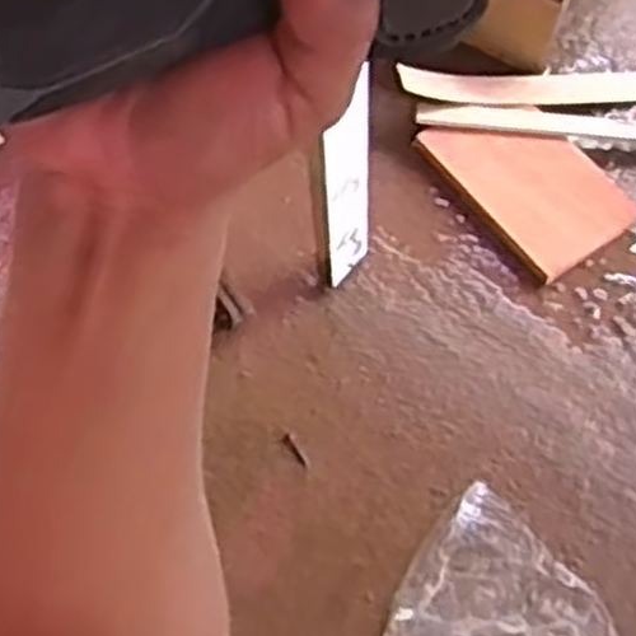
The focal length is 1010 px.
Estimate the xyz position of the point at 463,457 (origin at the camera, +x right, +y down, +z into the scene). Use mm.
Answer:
(126, 119, 875)

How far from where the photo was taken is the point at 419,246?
0.970 m

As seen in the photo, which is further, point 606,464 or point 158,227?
point 606,464

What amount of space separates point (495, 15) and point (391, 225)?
0.236 meters

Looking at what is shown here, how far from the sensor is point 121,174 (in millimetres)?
284

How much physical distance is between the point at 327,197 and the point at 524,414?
0.858 feet

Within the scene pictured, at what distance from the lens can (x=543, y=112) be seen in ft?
3.348

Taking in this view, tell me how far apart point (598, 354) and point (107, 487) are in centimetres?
69.0

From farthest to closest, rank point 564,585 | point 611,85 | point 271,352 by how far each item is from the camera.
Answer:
point 611,85 > point 271,352 > point 564,585

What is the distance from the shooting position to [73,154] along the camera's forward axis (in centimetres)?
28.3

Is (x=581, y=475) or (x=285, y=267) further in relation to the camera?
(x=285, y=267)

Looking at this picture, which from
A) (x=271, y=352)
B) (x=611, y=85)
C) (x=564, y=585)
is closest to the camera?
(x=564, y=585)

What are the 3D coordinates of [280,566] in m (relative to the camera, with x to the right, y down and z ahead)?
(-0.030, 0.202, 0.839)

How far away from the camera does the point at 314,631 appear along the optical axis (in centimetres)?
81.8

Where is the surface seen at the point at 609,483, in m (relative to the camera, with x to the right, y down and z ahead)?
(0.246, 0.139, 0.855)

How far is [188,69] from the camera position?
270mm

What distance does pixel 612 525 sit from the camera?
844mm

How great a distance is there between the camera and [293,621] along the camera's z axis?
0.820 metres

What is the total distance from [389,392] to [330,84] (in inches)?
25.76

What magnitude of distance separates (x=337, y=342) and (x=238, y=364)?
0.092 m

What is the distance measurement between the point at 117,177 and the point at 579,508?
66.0 cm

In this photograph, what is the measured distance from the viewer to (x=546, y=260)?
0.954m
